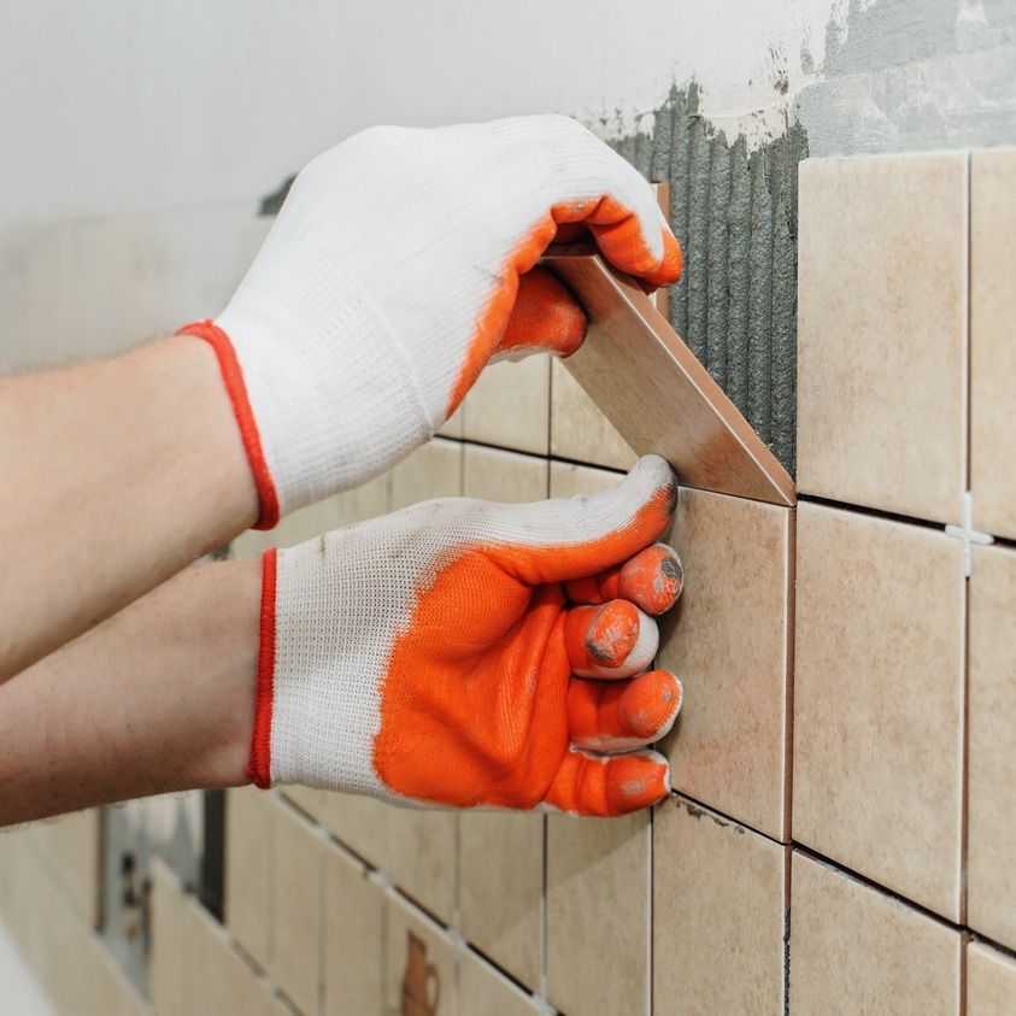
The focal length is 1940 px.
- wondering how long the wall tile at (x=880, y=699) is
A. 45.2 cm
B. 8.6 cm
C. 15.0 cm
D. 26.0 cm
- C
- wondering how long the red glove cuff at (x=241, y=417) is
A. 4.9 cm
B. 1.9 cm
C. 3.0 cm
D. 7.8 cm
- D
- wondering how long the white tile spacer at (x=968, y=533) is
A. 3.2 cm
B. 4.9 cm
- A
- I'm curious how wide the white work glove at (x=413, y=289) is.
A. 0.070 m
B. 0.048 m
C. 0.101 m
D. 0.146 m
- C
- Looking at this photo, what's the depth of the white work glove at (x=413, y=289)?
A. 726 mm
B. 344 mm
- A
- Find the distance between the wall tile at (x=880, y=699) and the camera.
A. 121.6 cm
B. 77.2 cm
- B
